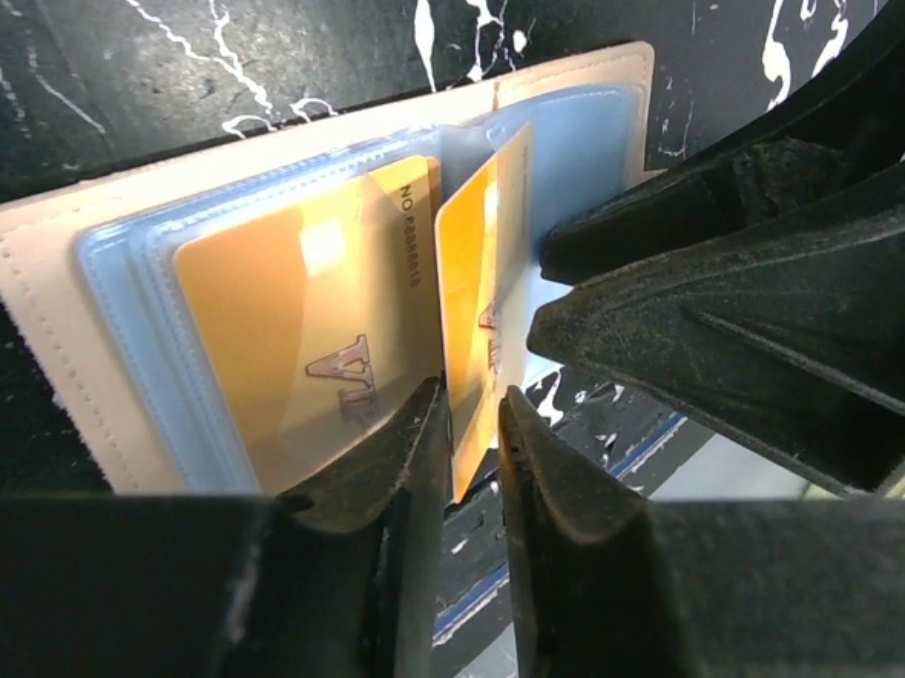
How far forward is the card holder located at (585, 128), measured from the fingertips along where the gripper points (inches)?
Moving straight along its axis, the tool tip reaches the level of the card holder located at (585, 128) after 2.3 inches.
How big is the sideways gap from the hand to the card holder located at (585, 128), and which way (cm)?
Measured sideways from the fingers, the position of the card holder located at (585, 128) is 2.9 centimetres right.
